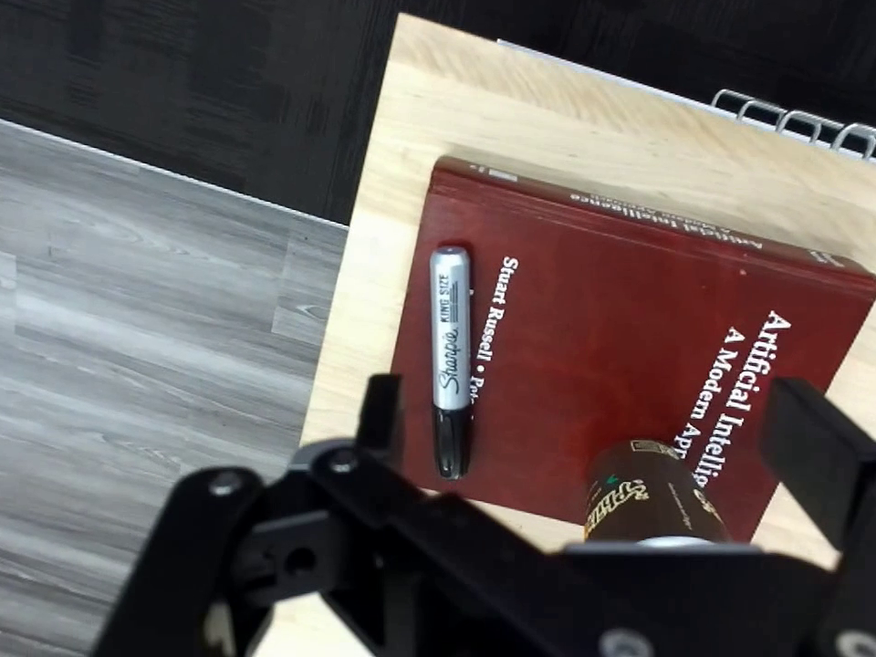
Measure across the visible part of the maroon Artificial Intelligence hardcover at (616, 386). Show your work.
Real size ~ 19.7 cm
Edges: (582, 521), (661, 211)
Apparent size = sqrt((661 - 582)**2 + (521 - 211)**2) = 320 px
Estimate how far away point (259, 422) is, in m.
1.507
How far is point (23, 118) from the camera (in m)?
1.270
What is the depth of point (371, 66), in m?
1.186
